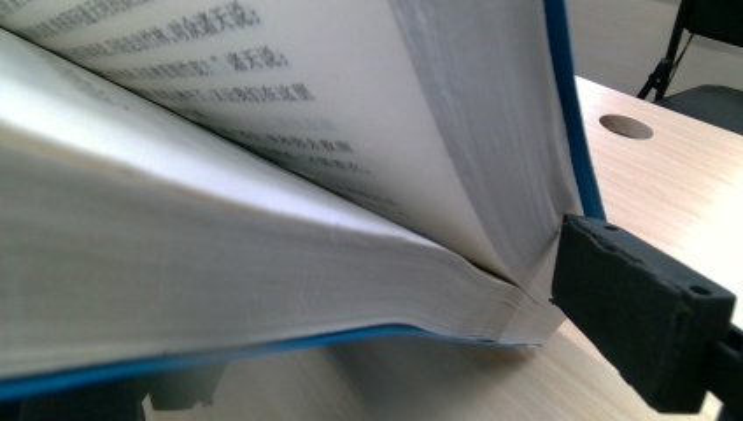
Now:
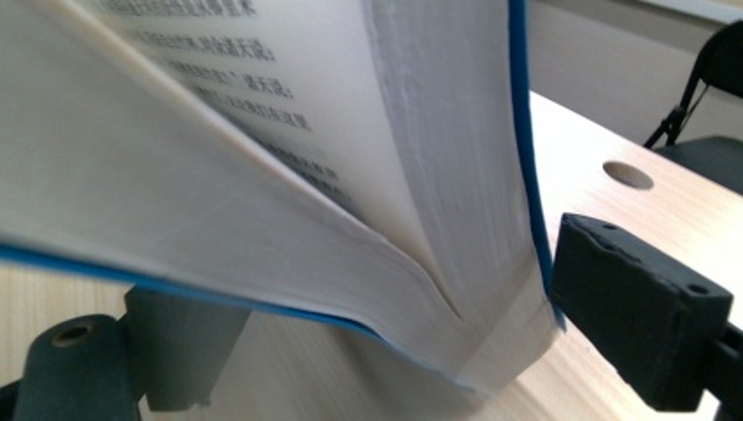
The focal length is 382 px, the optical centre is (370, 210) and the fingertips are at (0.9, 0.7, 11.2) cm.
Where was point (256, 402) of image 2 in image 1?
[267, 397]
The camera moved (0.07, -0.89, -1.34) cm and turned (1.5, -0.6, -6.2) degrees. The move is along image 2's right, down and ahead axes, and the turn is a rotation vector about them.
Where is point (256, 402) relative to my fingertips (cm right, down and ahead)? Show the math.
Match in image 1: (267, 397)
Lens distortion: small
Corrected for the turn = (267, 397) rotated by (-1.5, 0.6, 6.2) degrees = (250, 397)
Shift in x = 250 - 256 = -6 px, too small to triangulate
Depth ≈ 17.9 cm
Right of the camera = (x - centre x) · depth / focal length = (256 - 370) · 17.9 / 382 = -5.3 cm
Down from the camera = (y - centre y) · depth / focal length = (402 - 210) · 17.9 / 382 = 9.0 cm
Offset = (right, down, depth) - fingertips = (-5.3, 9.0, 17.9) - (0.9, 0.7, 11.2) = (-6.2, 8.3, 6.7) cm
Would the fingertips close on that exact spot? no
